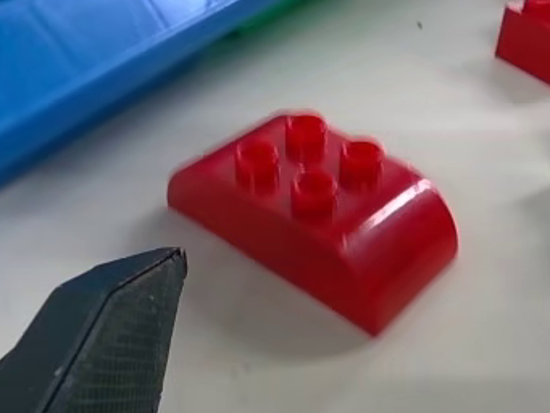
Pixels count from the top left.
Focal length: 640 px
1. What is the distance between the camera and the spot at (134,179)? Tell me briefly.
The depth of the spot at (134,179) is 166 millimetres.
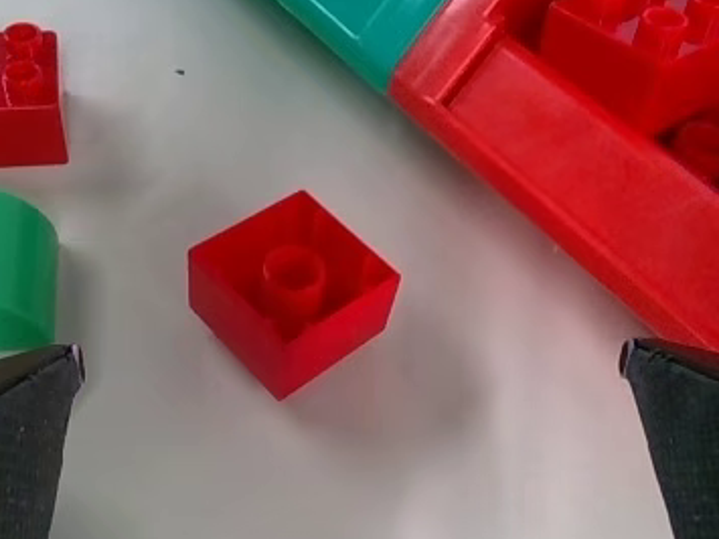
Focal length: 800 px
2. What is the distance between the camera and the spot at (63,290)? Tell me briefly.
The depth of the spot at (63,290) is 182 millimetres.
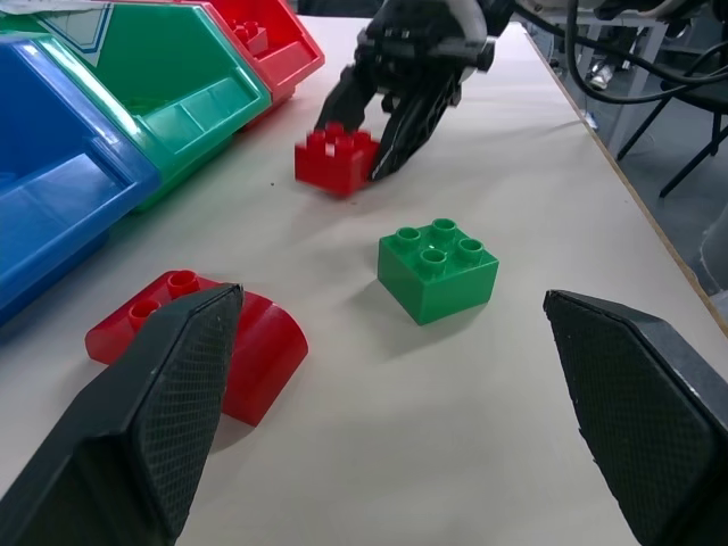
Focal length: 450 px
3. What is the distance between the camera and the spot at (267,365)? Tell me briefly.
The depth of the spot at (267,365) is 127 millimetres.
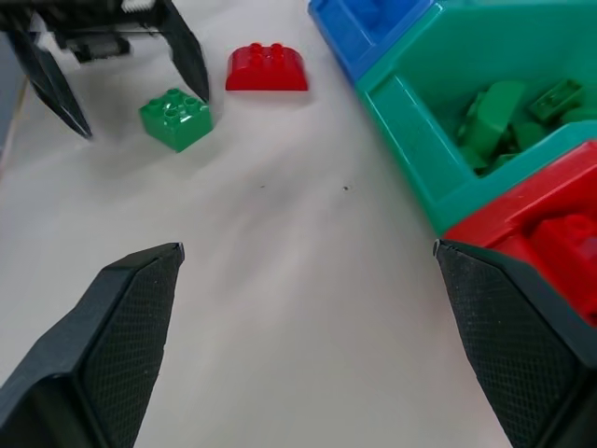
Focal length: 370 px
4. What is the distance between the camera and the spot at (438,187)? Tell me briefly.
The depth of the spot at (438,187) is 185 millimetres.
